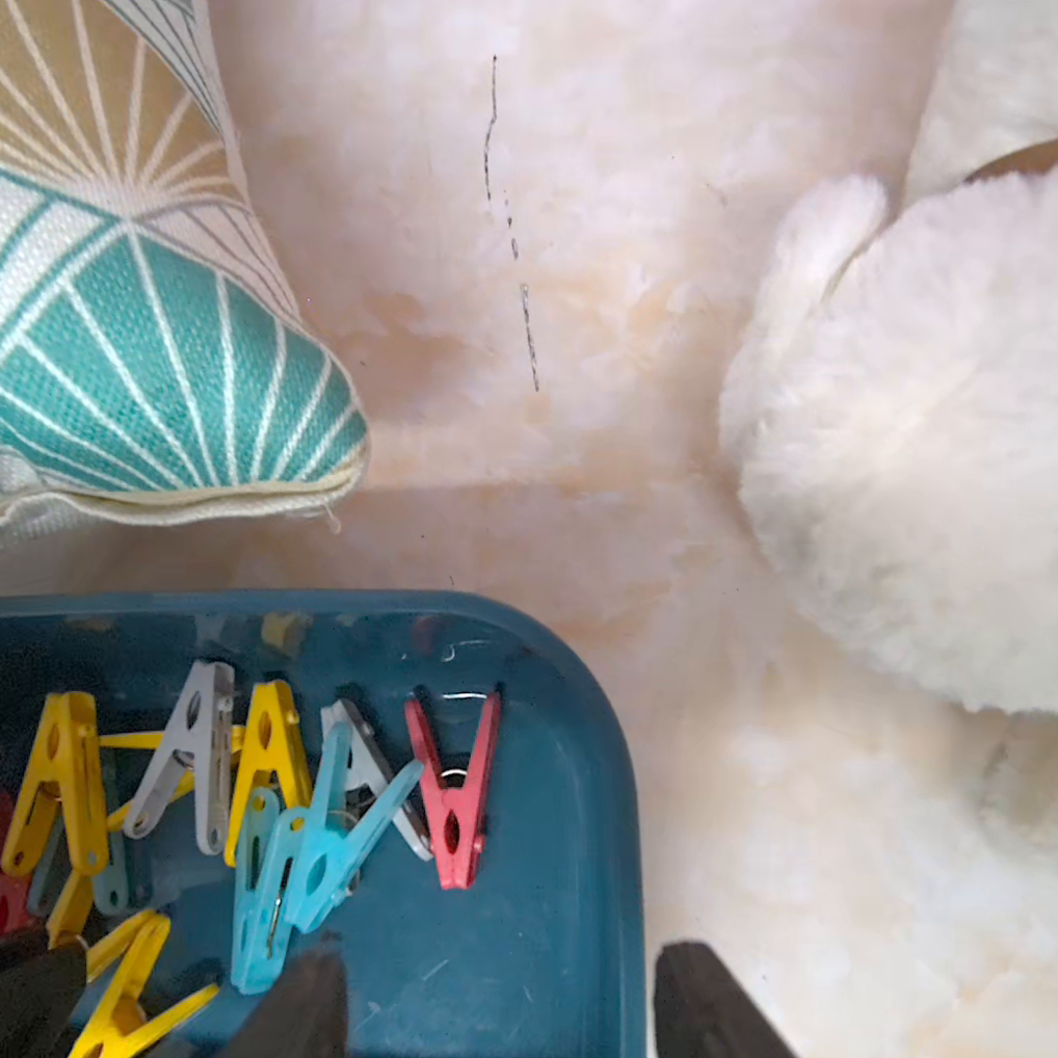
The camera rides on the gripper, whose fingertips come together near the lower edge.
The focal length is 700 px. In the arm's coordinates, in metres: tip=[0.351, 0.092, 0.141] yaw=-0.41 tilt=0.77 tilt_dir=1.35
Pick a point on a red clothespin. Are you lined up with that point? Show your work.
Red clothespin: at (454, 809)
Spot straight below the gripper: (567, 907)
Error right in the image ≈ -0.033 m
Error up in the image ≈ 0.027 m
Image right, in the arm's axes = (cos(yaw), sin(yaw)) = (cos(-0.41), sin(-0.41)) = (0.917, -0.399)
Image up, in the arm's axes = (-sin(yaw), cos(yaw)) = (0.399, 0.917)
Move = error right · image right + error up · image up = -0.033 · (0.917, -0.399) + 0.027 · (0.399, 0.917) = (-0.019, 0.038) m
Target = tip + move = (0.351, 0.092) + (-0.019, 0.038) = (0.332, 0.130) m
Length of the move = √((-0.019)² + 0.038²) = 0.042 m
Lined up (within 0.02 m)? 0.042 ≥ 0.02, so no
